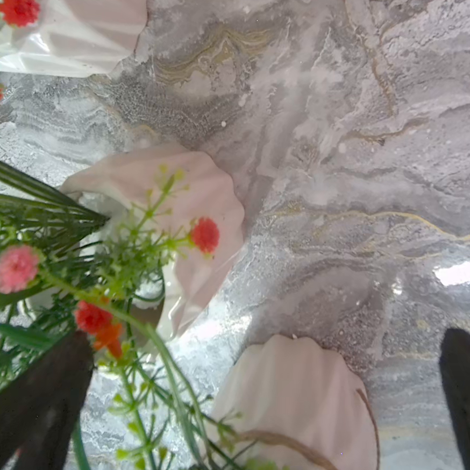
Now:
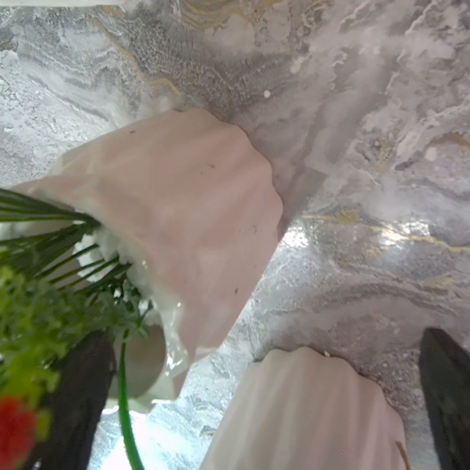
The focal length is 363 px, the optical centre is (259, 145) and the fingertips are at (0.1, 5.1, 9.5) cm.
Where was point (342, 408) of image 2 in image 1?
[308, 382]
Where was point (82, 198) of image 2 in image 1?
[99, 184]
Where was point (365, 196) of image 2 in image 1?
[304, 189]
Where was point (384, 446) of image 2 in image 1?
[346, 407]
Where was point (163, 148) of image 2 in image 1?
[152, 160]
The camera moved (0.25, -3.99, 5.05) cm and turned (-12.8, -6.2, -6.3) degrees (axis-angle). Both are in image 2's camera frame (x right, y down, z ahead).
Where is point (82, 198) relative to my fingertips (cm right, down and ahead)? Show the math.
Match in image 1: (99, 184)
Lens distortion: small
Without the rotation = (99, 184) rotated by (12.8, 6.2, 6.3) degrees = (144, 88)
Disparity in y = 88 - 198 = -110 px
Pixels from centre = 88 - 145 = -57 px
Depth = (focal length * move down - pixels from centre * move ahead) / disparity = (363 * (-3.99) - (-57) * 5.05) / (-110) = (-1448.37 - (-287.85)) / (-110) = -1160.52 / (-110) = 10.6 cm
Right of the camera = (x - centre x) * depth / focal length = (82 - 259) * 10.6 / 363 = -5.2 cm
Down from the camera = (y - centre y) * depth / focal length = (198 - 145) * 10.6 / 363 = 1.5 cm
From the fingertips = (right, down, depth) - fingertips = (-5.2, 1.5, 10.6) - (0.1, 5.1, 9.5) = (-5.3, -3.6, 1.1) cm
Between the fingers? no
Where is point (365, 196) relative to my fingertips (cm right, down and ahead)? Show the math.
Match in image 1: (304, 189)
Lens distortion: small
Without the rotation = (304, 189) rotated by (12.8, 6.2, 6.3) degrees = (344, 115)
Disparity in y = 115 - 196 = -81 px
Pixels from centre = 115 - 145 = -30 px
Depth = (focal length * move down - pixels from centre * move ahead) / disparity = (363 * (-3.99) - (-30) * 5.05) / (-81) = (-1448.37 - (-151.5)) / (-81) = -1296.87 / (-81) = 16.0 cm
Right of the camera ~ 4.7 cm
Down from the camera ~ 2.1 cm
From the fingertips = (right, down, depth) - fingertips = (4.7, 2.1, 16.0) - (0.1, 5.1, 9.5) = (4.6, -3.0, 6.5) cm
Between the fingers? no
